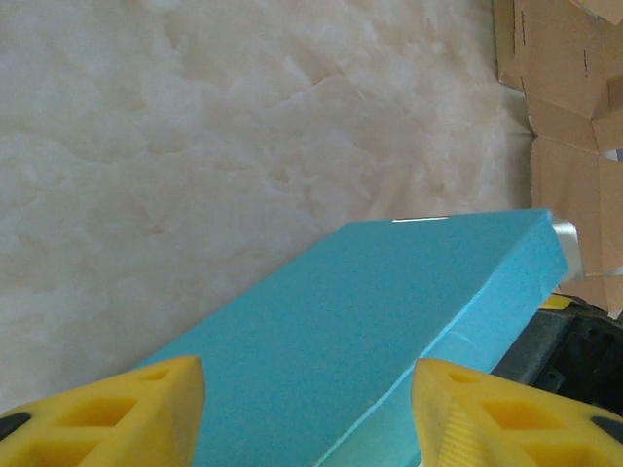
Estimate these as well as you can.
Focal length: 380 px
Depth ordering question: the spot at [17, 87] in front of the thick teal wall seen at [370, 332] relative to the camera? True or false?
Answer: false
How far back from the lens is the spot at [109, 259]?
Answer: The spot at [109, 259] lies at roughly 194 mm from the camera.
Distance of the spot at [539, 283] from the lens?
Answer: The spot at [539, 283] appears at a camera distance of 151 mm.
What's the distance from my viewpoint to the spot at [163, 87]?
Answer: In this image, the depth of the spot at [163, 87] is roughly 214 mm.
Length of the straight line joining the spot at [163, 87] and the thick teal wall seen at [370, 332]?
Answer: The straight-line distance between the spot at [163, 87] and the thick teal wall seen at [370, 332] is 176 mm.
